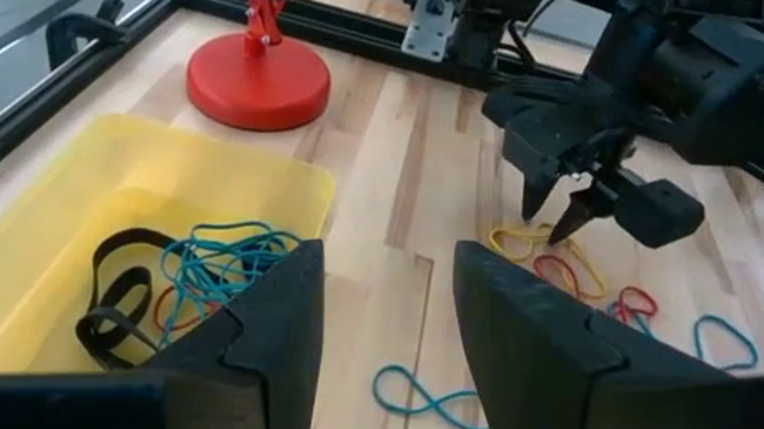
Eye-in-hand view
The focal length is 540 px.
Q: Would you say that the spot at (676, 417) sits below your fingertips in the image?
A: yes
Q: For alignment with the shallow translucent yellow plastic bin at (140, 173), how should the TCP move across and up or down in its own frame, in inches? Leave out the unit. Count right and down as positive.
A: -6.9, 3.8
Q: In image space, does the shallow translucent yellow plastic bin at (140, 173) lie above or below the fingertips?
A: above
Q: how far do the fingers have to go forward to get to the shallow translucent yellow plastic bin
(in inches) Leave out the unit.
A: 12.2
